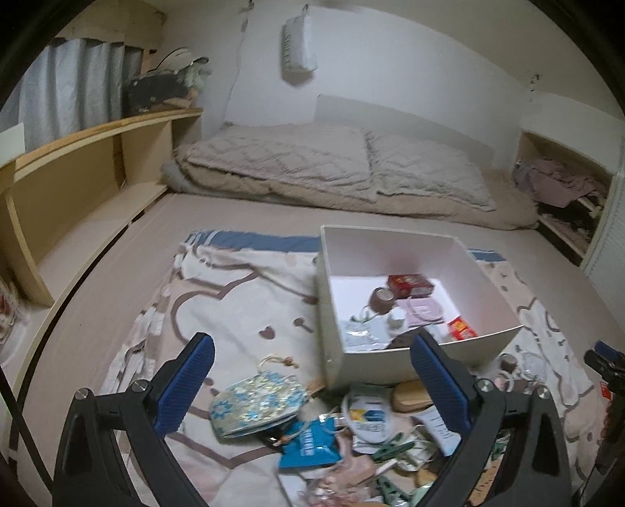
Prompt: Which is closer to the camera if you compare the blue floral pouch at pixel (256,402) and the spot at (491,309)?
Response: the blue floral pouch at pixel (256,402)

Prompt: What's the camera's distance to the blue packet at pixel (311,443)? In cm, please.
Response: 20.4 centimeters

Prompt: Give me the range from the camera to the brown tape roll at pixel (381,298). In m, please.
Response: 0.417 meters

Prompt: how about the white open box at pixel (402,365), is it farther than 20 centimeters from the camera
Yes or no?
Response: yes

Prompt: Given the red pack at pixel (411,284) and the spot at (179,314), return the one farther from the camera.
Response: the red pack at pixel (411,284)

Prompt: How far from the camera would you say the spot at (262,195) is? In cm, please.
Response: 78.6 centimeters

